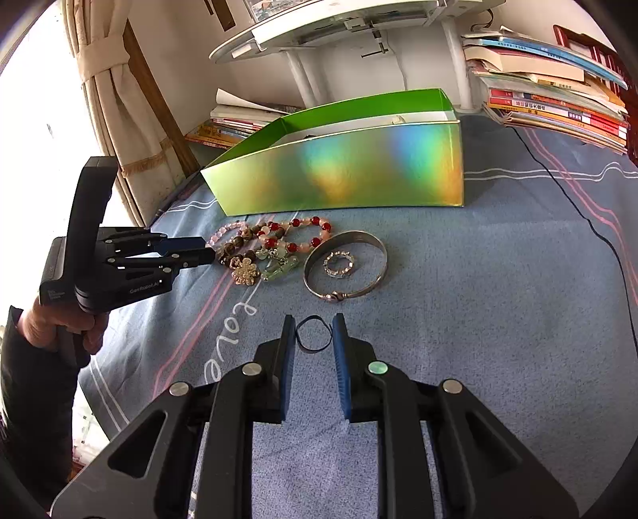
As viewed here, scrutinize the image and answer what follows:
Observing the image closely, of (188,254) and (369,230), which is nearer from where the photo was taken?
(369,230)

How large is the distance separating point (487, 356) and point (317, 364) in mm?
91

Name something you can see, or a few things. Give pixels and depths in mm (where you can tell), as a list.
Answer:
- black cable [558,188]
- bangle [375,244]
- white stand [303,76]: 430 mm
- thin black band [312,348]

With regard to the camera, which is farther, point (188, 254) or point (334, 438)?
point (188, 254)

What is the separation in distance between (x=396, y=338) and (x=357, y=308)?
3.2cm

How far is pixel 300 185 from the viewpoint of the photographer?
22.2 centimetres

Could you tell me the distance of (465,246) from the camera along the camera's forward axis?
0.480 ft

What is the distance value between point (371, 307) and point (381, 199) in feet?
0.334

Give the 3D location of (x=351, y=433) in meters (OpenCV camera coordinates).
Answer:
(0.017, 0.081, 0.092)

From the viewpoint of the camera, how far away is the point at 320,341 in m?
0.136

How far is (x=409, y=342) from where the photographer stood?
4.60 inches

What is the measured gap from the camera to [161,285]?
0.534 feet

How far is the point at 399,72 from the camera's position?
0.411 meters

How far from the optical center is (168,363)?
157 millimetres

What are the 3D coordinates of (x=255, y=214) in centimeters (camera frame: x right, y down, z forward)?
(-7.2, -5.3, 28.5)

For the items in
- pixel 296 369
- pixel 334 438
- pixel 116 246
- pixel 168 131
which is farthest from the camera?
pixel 168 131

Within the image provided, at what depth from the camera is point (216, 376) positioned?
0.138 metres

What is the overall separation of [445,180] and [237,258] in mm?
187
